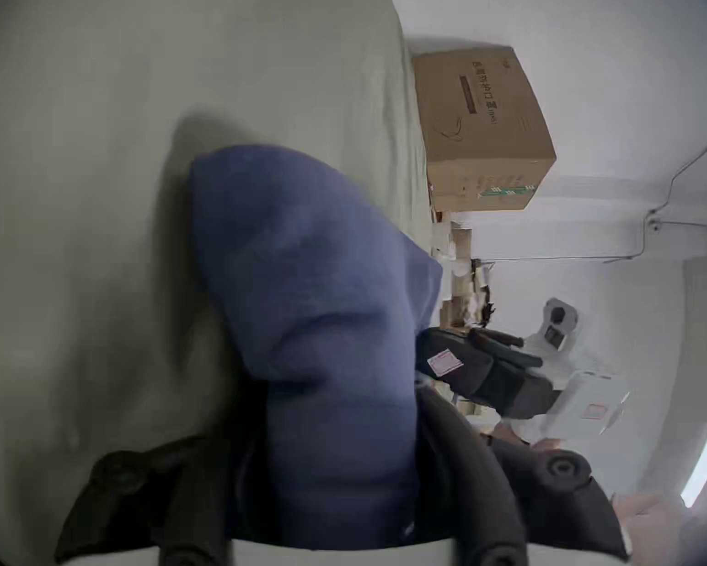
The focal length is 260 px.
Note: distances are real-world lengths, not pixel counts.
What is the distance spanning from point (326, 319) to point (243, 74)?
0.283ft

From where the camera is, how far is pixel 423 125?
833 millimetres

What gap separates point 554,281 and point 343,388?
3.30 metres

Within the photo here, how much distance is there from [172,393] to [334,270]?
0.06 metres

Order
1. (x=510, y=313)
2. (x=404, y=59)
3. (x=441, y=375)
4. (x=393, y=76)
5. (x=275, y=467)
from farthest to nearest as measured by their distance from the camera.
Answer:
(x=510, y=313), (x=404, y=59), (x=393, y=76), (x=441, y=375), (x=275, y=467)

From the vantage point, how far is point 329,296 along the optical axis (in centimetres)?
6.9

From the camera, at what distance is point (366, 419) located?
0.208 feet

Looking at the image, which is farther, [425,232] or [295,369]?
[425,232]

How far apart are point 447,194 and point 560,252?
2234 millimetres

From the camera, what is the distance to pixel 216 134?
2.41 inches

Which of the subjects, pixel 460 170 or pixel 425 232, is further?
pixel 460 170

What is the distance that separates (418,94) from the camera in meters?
0.84

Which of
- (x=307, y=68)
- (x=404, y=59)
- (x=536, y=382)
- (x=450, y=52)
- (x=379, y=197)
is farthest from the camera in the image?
(x=450, y=52)

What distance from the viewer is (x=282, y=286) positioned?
6.4 cm

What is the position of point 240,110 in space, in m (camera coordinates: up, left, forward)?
(0.056, 0.037, 0.068)

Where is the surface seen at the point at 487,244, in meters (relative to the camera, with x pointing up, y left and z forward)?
(0.396, -1.437, 2.540)

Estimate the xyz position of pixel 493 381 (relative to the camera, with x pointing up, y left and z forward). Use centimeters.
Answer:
(-7.2, -10.1, 16.3)

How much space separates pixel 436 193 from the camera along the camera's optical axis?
3.504 feet

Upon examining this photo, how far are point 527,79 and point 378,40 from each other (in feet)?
3.12

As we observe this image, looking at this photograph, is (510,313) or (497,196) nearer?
(497,196)

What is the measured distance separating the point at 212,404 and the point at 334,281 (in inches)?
2.08

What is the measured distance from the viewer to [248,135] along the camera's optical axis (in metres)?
0.07

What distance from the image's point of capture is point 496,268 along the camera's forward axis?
267.2cm
